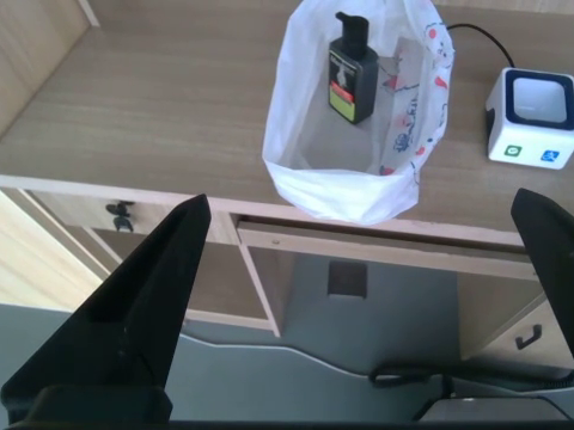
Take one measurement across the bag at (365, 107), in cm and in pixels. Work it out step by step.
Real size: about 18.4 cm
Endpoints: (272, 94), (446, 119)
Size in the image = sqrt((446 - 272)^2 + (119 - 94)^2) = 176 px
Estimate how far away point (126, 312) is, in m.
0.087
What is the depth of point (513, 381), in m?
0.999
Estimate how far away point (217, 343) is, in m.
1.056
